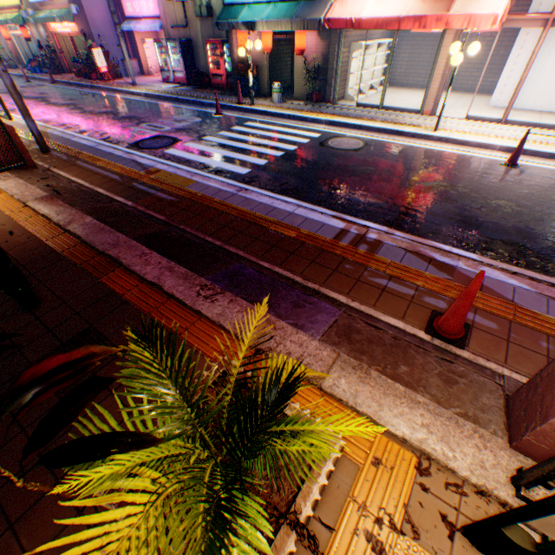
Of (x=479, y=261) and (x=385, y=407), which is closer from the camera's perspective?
(x=385, y=407)

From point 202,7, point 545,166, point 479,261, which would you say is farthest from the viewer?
point 202,7

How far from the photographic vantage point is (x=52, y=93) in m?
16.6

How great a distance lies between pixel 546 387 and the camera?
189 centimetres

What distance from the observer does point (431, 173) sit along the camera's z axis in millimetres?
6902

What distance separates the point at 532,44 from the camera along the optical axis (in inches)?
382

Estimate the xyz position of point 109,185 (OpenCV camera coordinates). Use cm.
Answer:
(-370, -203, 611)

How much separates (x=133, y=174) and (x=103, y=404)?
578 cm

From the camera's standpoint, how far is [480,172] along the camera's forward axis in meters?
6.90

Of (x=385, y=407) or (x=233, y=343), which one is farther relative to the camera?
(x=233, y=343)

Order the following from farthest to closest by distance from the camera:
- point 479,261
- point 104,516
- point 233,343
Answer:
1. point 479,261
2. point 233,343
3. point 104,516

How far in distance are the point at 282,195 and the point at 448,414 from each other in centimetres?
501

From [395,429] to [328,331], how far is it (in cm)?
104

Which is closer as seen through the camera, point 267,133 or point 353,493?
point 353,493

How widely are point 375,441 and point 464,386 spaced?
3.41ft

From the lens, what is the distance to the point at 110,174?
655 cm

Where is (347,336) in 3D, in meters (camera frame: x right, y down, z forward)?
(0.72, 0.61, 2.85)

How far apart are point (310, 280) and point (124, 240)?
2.77 m

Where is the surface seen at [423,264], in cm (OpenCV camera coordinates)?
(207, -18, 394)

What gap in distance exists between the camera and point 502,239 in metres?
4.73

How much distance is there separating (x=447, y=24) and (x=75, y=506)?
1222cm

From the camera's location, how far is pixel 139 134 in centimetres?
977

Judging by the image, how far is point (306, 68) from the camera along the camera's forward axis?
38.3 feet
